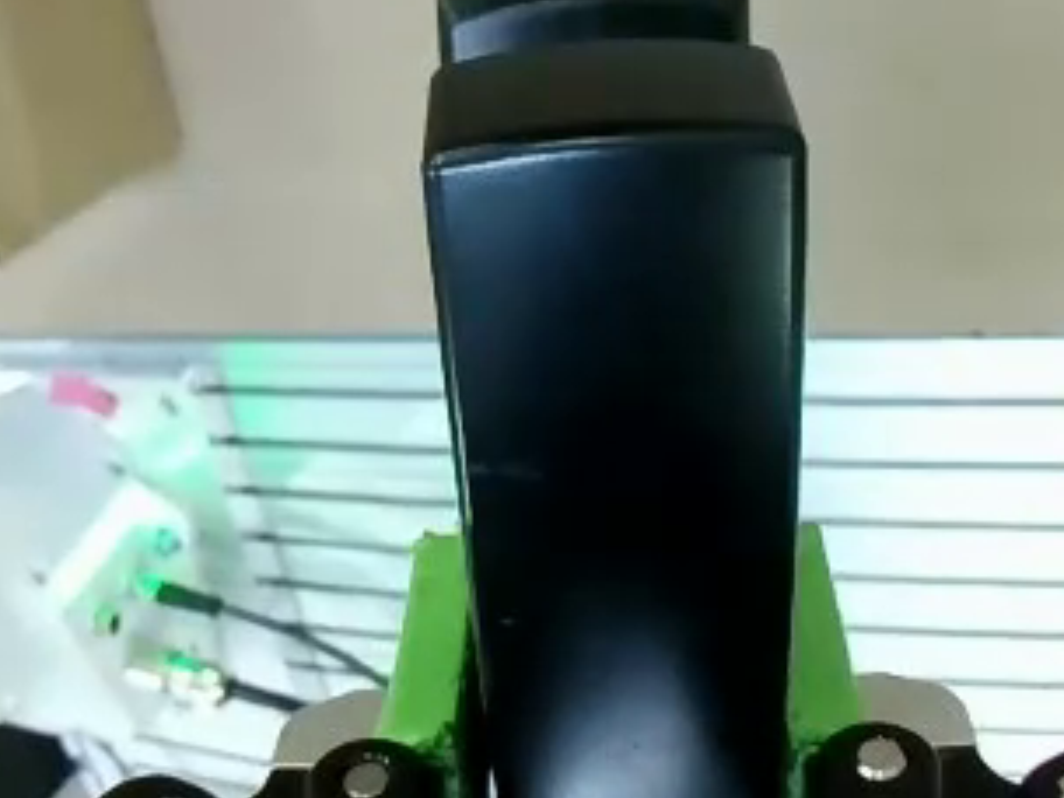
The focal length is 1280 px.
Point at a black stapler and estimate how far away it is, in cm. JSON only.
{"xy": [617, 449], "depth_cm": 9.7}
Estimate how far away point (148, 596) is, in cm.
62.7
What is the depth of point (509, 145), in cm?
8.9
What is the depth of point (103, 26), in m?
0.333
